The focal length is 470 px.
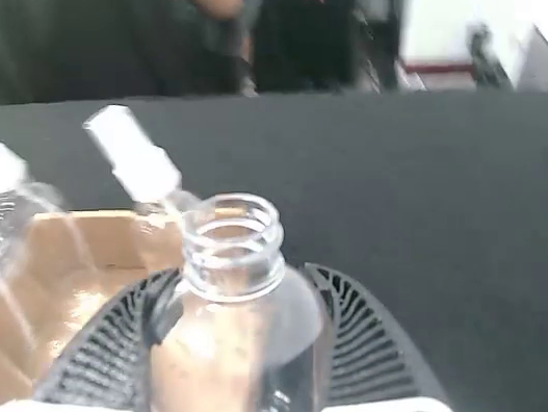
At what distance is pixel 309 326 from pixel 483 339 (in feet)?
0.62

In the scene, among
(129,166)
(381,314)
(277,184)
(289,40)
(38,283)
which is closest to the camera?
(381,314)

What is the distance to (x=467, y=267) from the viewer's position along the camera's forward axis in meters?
0.29

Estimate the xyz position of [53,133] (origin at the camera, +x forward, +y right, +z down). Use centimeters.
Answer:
(42.2, -20.0, -6.6)

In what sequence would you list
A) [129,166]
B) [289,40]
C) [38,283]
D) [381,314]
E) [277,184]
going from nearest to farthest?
1. [381,314]
2. [129,166]
3. [38,283]
4. [277,184]
5. [289,40]

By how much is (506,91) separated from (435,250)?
0.17 meters

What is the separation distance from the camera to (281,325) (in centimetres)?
10.5

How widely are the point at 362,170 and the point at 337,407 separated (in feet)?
0.92

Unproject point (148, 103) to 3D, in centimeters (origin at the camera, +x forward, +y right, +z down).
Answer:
(43.6, -11.8, -9.6)

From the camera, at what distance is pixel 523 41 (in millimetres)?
1211

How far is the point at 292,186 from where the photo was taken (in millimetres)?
344

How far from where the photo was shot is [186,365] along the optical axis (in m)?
0.10

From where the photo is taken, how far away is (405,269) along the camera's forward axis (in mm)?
290

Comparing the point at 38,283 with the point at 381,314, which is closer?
the point at 381,314

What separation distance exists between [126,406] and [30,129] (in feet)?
1.36

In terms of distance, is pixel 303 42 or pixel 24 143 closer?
pixel 24 143

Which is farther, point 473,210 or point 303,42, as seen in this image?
point 303,42

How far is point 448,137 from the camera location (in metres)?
0.36

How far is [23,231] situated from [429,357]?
223mm

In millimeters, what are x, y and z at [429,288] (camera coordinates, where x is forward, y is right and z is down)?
(281, 91, 48)

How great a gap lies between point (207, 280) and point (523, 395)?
0.21 metres

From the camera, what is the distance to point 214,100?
1.392 ft

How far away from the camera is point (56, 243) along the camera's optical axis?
0.27 meters
